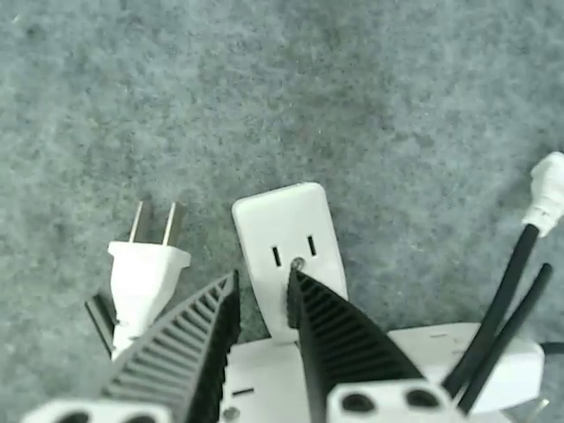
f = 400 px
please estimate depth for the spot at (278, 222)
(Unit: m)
0.135
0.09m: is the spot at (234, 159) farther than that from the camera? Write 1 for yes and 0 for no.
1
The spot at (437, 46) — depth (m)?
0.142
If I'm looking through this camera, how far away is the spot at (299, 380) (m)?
0.135
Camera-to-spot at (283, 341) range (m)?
0.142
